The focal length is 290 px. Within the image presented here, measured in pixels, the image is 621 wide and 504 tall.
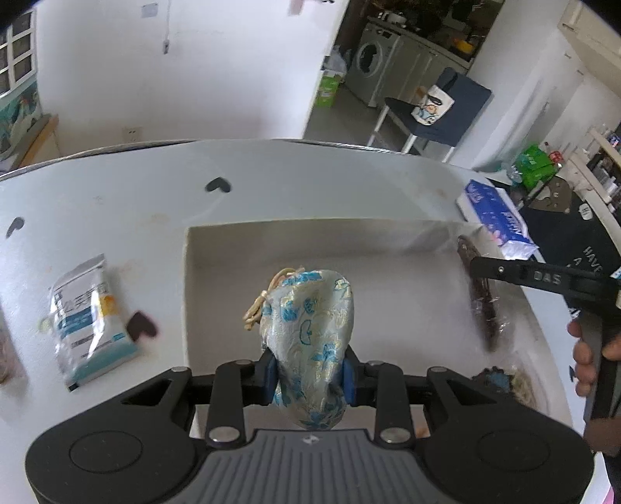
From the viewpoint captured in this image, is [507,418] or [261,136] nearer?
[507,418]

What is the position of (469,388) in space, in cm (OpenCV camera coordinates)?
(5.2, 3.4, 8.0)

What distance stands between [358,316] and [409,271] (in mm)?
84

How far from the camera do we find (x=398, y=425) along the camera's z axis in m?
0.06

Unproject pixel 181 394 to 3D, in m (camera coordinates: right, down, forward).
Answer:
(-0.040, 0.034, 0.079)

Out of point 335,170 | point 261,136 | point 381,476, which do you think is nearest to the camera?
point 381,476

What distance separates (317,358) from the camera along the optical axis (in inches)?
4.87

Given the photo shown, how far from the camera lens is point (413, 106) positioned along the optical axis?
1.45 m

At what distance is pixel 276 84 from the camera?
94.3 cm

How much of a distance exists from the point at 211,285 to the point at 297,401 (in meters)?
0.14

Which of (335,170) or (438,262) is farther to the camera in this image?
(335,170)

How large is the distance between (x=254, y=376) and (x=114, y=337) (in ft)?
0.47

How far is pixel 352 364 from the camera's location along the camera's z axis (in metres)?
0.11

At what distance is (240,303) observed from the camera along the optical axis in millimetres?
223

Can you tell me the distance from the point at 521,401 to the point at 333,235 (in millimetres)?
235

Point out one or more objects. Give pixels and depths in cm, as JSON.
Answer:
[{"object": "open white box", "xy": [217, 248], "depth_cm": 21.5}, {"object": "chair", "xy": [464, 103], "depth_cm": 118.5}]

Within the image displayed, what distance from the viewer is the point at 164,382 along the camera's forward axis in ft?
0.28

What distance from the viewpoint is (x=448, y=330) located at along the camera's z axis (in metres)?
0.26
